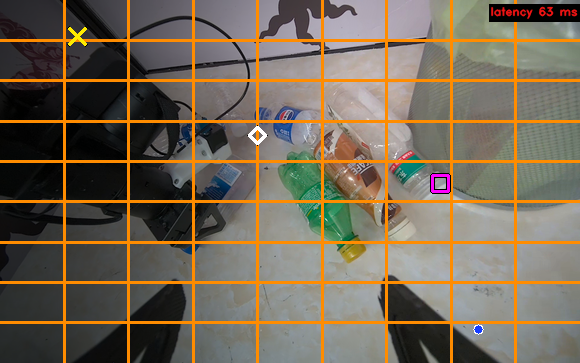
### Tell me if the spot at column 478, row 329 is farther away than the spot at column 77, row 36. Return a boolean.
false

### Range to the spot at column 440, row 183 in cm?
Estimated at 24.3 centimeters.

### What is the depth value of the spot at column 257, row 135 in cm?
Approximately 42.7 centimeters.

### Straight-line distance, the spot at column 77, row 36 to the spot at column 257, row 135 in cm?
My estimate is 60.8 centimeters.

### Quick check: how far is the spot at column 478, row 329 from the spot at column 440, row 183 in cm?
My estimate is 14.8 centimeters.

